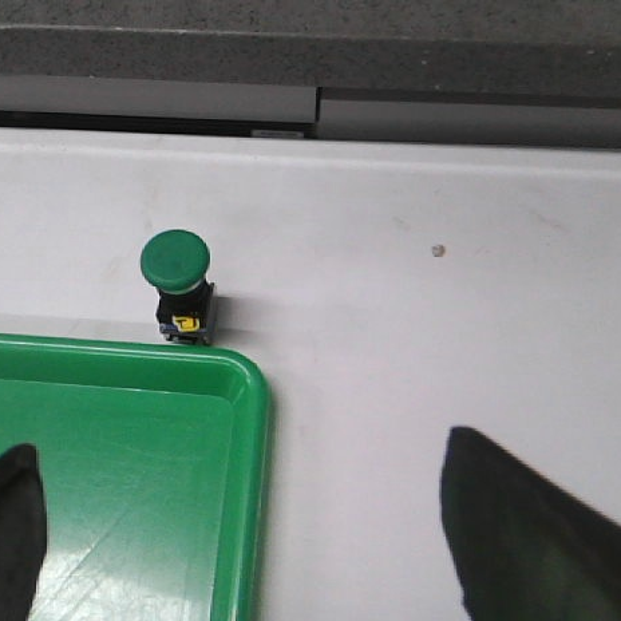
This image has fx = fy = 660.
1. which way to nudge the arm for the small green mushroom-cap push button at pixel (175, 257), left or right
left
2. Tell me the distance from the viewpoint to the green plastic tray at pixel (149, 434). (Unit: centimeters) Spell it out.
thirty-nine centimetres
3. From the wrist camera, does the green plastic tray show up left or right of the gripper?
left
